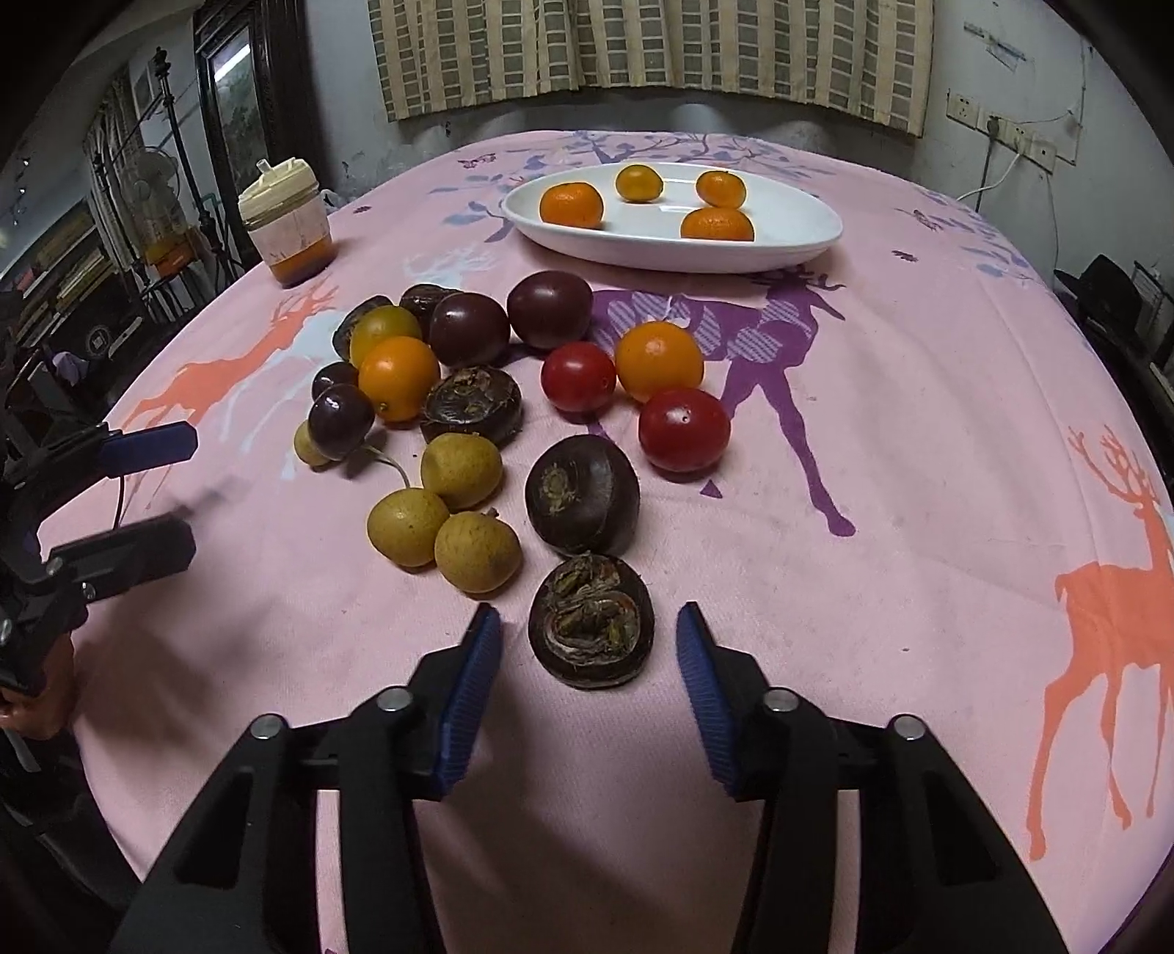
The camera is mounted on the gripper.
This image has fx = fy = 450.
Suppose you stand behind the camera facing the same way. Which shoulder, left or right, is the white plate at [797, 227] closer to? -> right
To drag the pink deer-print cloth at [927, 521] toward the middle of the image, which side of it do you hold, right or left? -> left
